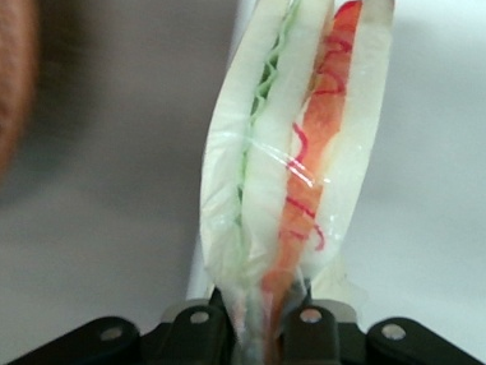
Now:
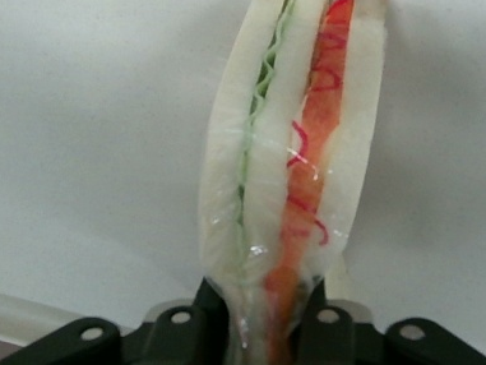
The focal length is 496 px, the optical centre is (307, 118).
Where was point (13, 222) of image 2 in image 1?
hidden
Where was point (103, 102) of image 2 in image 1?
[367, 187]
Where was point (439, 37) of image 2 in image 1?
out of view
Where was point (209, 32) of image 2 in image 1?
[456, 139]
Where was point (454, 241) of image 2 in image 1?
out of view
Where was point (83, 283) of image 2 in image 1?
hidden
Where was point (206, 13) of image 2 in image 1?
[455, 126]
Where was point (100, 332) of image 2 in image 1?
on the gripper
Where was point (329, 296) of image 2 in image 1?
on the gripper
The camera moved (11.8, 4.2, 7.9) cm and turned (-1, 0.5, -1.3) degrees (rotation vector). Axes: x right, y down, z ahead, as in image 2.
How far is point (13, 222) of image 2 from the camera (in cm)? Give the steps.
Match in image 1: hidden, so can't triangulate
Depth by eye ≈ 23.6 cm
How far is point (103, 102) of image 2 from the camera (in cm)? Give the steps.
Match in image 1: (367, 187)
Lens distortion: small
With the camera's turn undone = (367, 187) rotated by (1, -0.5, 1.3) degrees = (361, 179)
Disparity in x = 361 - 103 = 258 px
Pixels from centre = 361 - 307 = 54 px
Depth = (focal length · move right - pixels from centre · move ahead) / disparity = (496 · 11.8 - 54 · 7.9) / 258 = (5852.8 - 426.6) / 258 = 5426.2 / 258 = 21.0 cm
